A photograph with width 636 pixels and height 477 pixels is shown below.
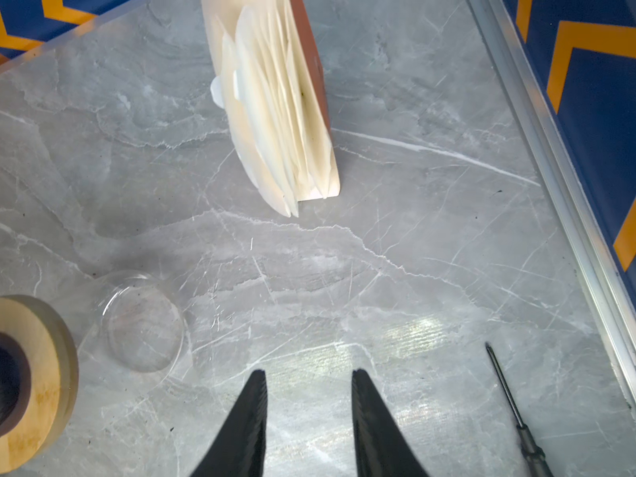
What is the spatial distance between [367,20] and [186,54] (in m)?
0.20

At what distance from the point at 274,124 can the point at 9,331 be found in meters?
0.21

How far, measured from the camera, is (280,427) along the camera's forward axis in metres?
0.27

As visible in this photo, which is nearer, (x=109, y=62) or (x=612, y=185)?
(x=612, y=185)

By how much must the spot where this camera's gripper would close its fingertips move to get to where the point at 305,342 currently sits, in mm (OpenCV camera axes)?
(-10, 48, 171)

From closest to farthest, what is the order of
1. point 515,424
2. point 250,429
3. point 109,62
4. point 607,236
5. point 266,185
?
point 250,429, point 266,185, point 515,424, point 607,236, point 109,62

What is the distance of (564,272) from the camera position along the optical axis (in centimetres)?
24.2

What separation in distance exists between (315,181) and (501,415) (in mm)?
254

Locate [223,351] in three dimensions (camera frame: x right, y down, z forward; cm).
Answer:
(-9.7, 10.8, 27.6)

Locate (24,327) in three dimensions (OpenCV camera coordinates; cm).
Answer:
(-18.2, 5.2, 16.5)

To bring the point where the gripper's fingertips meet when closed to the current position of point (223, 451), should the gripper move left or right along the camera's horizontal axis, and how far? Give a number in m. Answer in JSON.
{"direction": "left", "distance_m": 0.019}

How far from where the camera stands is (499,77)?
25.5cm

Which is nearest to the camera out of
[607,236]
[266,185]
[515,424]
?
[266,185]

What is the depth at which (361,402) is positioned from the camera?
7.8 cm

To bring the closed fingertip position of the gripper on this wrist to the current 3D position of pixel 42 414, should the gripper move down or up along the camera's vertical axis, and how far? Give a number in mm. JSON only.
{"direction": "down", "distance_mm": 51}

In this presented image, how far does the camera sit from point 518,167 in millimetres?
250

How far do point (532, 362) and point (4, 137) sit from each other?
621 mm

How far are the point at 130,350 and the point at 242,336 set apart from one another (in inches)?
4.97

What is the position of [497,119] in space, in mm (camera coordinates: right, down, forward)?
(170, -107, 254)

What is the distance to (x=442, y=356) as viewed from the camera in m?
0.25

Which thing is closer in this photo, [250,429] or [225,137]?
[250,429]

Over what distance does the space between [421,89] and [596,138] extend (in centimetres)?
17.1

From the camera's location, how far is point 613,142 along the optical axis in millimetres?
244

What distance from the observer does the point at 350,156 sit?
26.8 cm

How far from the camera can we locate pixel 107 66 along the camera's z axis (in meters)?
0.31

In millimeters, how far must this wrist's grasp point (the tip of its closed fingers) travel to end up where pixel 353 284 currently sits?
172

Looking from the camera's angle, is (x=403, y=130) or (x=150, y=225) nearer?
(x=403, y=130)
